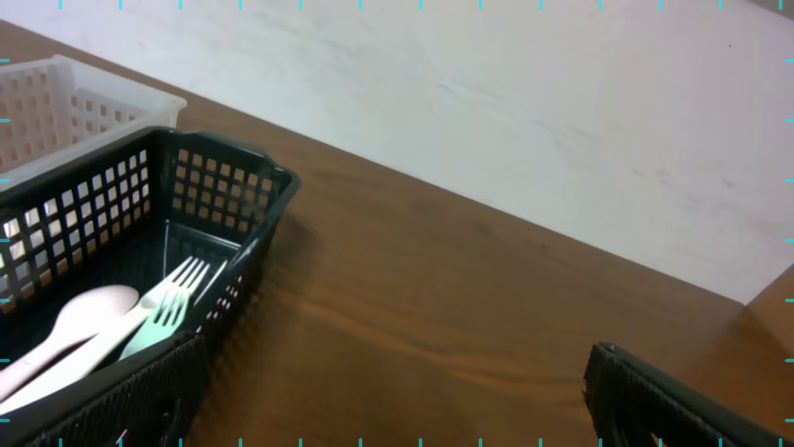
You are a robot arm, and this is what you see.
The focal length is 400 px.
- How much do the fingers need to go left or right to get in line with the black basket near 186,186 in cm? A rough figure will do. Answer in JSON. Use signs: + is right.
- {"right_cm": -17}
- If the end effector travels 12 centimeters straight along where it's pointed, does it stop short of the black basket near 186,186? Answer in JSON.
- {"answer": true}
